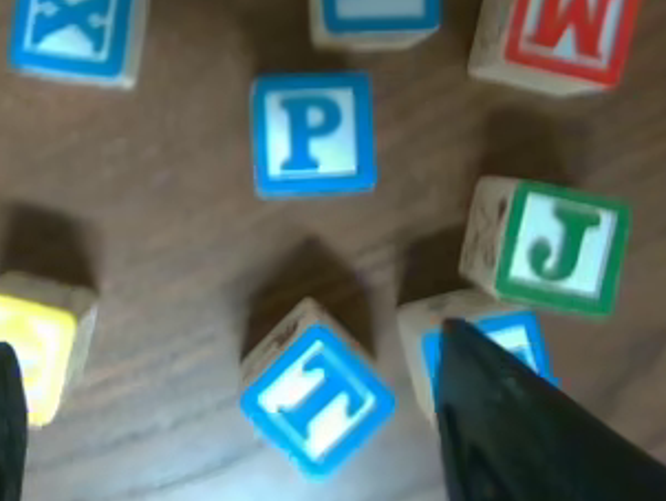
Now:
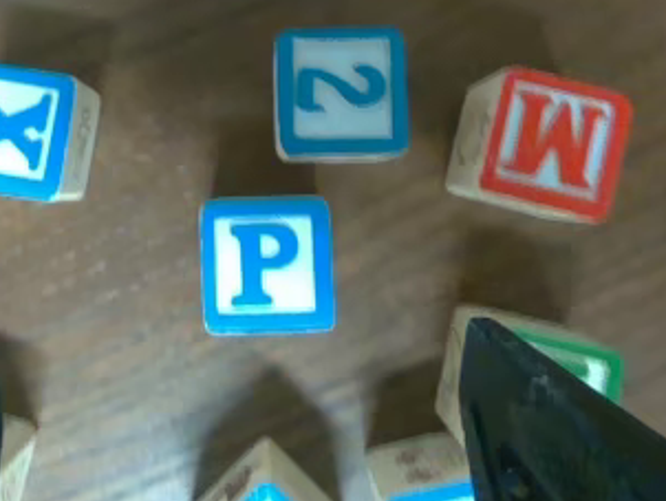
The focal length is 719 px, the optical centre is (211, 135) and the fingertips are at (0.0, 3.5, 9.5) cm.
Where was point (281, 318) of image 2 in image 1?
[326, 181]
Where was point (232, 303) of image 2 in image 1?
[282, 169]
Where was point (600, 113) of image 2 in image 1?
out of view
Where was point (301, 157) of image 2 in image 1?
[340, 38]
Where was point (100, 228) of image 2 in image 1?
[150, 116]
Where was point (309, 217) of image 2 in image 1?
[352, 90]
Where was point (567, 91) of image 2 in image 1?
out of view
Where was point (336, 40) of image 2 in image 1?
out of view
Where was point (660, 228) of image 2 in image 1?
[662, 104]
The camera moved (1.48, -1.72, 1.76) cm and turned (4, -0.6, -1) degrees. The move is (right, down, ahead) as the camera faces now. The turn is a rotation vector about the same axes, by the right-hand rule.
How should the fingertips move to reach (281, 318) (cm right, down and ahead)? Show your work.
Same point in image 1: (326, 181)
Lens distortion: small
Corrected for the turn = (326, 181) rotated by (-4, 0.6, 1) degrees = (333, 234)
Parallax in y = 234 − 318 = -84 px
Pixels from centre = 234 − 135 = 99 px
Depth = (focal length × move down − pixels from centre × move ahead) ÷ parallax = (719 × (-1.72) − 99 × 1.76) ÷ (-84) = (-1236.68 − 174.24) ÷ (-84) = -1410.92 ÷ (-84) = 16.8 cm
Right of the camera = (x − centre x) × depth ÷ focal length = (281 − 211) × 16.8 ÷ 719 = 1.6 cm
Down from the camera = (y − centre y) × depth ÷ focal length = (318 − 135) × 16.8 ÷ 719 = 4.3 cm
Offset = (right, down, depth) − fingertips = (1.6, 4.3, 16.8) − (0.0, 3.5, 9.5) = (1.6, 0.8, 7.3) cm
Between the fingers? no
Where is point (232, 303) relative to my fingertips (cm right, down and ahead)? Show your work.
Same point in image 1: (282, 169)
Lens distortion: small
Corrected for the turn = (282, 169) rotated by (-4, 0.6, 1) degrees = (289, 221)
Parallax in y = 221 − 303 = -82 px
Pixels from centre = 221 − 135 = 86 px
Depth = (focal length × move down − pixels from centre × move ahead) ÷ parallax = (719 × (-1.72) − 86 × 1.76) ÷ (-82) = (-1236.68 − 151.36) ÷ (-82) = -1388.04 ÷ (-82) = 16.9 cm
Right of the camera = (x − centre x) × depth ÷ focal length = (232 − 211) × 16.9 ÷ 719 = 0.5 cm
Down from the camera = (y − centre y) × depth ÷ focal length = (303 − 135) × 16.9 ÷ 719 = 3.9 cm
Offset = (right, down, depth) − fingertips = (0.5, 3.9, 16.9) − (0.0, 3.5, 9.5) = (0.5, 0.4, 7.4) cm
Between the fingers? no
